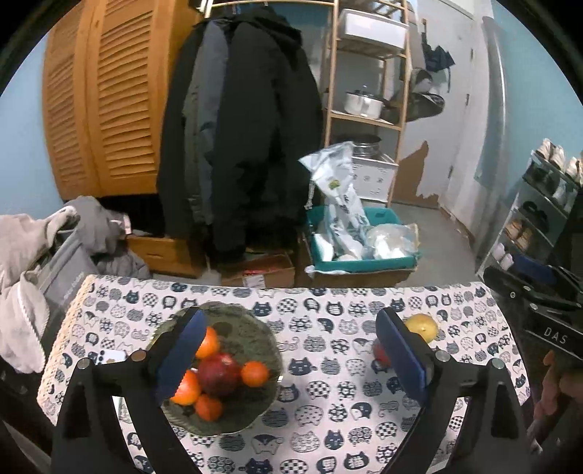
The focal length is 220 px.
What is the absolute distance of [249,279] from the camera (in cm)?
78.7

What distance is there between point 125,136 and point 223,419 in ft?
2.741

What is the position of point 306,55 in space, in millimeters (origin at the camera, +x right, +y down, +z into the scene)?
(69, -802, 684)

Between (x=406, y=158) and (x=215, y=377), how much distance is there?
182.0 centimetres

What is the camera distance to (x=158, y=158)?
0.597m

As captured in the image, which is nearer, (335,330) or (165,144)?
(335,330)

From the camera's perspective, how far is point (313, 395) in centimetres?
29.7

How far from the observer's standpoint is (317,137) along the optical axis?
67.0 cm

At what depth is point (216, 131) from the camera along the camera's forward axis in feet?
1.601

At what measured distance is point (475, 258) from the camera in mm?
1223

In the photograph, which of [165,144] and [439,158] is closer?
[165,144]

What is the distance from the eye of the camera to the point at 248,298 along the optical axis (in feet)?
1.480

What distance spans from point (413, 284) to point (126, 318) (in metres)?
1.196

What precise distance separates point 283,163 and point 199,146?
0.241 metres

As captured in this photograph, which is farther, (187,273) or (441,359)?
(187,273)

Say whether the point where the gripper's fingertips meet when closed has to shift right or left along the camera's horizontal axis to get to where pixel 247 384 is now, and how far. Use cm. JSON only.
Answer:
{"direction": "left", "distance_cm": 6.6}

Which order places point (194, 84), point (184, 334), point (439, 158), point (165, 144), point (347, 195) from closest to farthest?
point (184, 334), point (194, 84), point (165, 144), point (347, 195), point (439, 158)

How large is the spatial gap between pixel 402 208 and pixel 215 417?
1.863 metres

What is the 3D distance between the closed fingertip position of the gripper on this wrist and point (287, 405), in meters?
0.265

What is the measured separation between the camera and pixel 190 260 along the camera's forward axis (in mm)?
866

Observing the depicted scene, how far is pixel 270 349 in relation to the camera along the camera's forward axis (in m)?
0.349

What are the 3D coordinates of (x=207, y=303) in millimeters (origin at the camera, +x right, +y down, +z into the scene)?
(-168, 117, 426)

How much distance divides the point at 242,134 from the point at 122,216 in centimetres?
71.6

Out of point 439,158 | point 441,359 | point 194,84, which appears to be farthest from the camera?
point 439,158

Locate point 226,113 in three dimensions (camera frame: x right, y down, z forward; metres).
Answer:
(-0.158, -0.330, 0.470)

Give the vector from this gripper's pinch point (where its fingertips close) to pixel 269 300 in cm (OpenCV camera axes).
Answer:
(-4.1, 7.7, 32.0)

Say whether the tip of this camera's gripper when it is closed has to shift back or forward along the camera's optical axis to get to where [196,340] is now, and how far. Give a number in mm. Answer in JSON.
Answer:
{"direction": "back", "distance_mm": 35}
